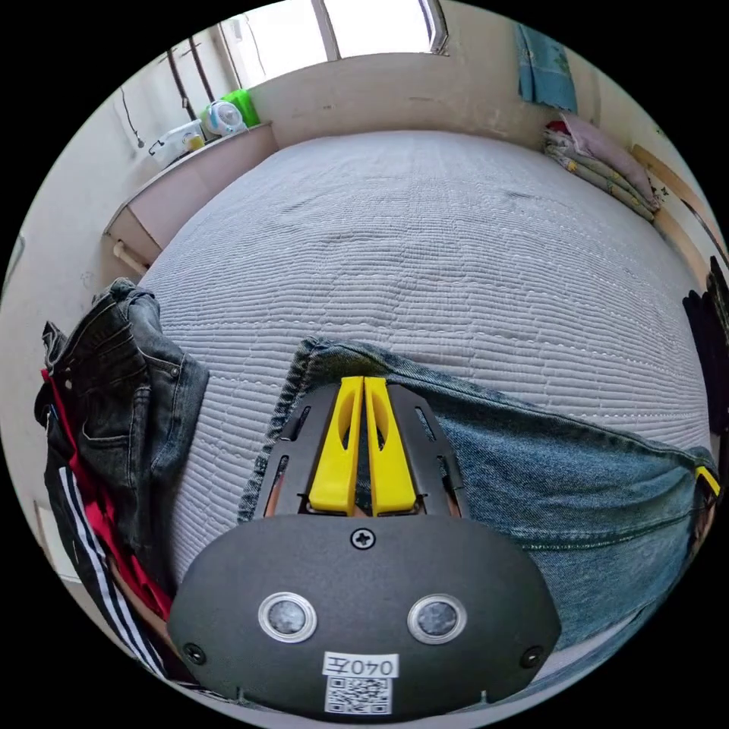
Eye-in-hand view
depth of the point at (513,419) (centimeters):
14.0
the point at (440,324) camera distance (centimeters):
19.0
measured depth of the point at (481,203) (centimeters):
28.4
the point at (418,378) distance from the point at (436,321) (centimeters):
6.6
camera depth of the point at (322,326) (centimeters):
20.8
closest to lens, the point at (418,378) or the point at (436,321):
point at (418,378)
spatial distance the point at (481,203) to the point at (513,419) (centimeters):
38.5
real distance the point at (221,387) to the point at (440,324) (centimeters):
23.3
